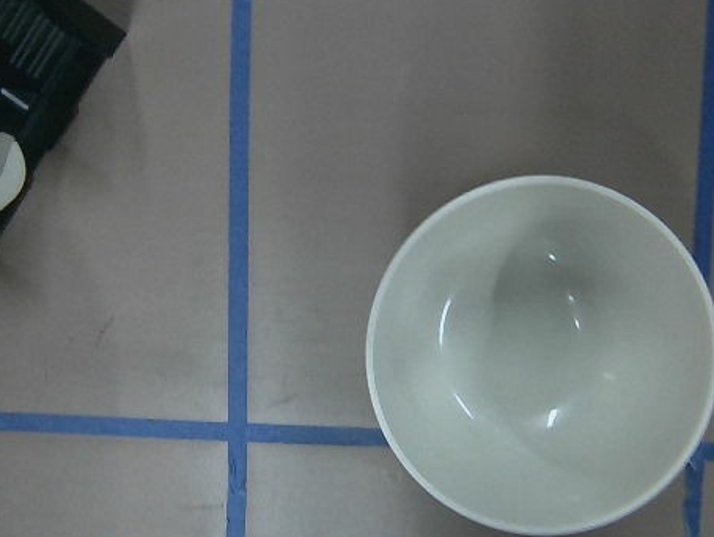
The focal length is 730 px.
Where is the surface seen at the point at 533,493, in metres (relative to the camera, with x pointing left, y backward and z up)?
(-0.083, -0.335, -0.106)

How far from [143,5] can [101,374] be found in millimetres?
189

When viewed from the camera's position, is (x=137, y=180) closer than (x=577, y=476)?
No

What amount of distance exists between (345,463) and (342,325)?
0.241 ft

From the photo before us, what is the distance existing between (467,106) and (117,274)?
0.657 ft

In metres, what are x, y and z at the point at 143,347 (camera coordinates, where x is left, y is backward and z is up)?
(0.111, -0.386, -0.041)

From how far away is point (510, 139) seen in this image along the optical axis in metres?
0.373

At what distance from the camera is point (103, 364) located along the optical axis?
387mm

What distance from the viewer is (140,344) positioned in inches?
15.19

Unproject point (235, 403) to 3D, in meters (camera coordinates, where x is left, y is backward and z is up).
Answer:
(0.064, -0.384, -0.071)

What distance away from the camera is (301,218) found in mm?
380

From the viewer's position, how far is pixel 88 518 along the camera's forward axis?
389mm

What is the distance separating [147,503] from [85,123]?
0.655ft

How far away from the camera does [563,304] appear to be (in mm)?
374

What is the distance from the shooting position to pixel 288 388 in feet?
1.254

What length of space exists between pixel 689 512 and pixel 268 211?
273 mm

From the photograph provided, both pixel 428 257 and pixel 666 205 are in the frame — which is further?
pixel 666 205

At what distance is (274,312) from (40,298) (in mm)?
122

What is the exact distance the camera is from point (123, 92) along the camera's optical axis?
383 millimetres

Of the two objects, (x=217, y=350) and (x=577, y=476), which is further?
(x=217, y=350)

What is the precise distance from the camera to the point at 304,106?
378 millimetres
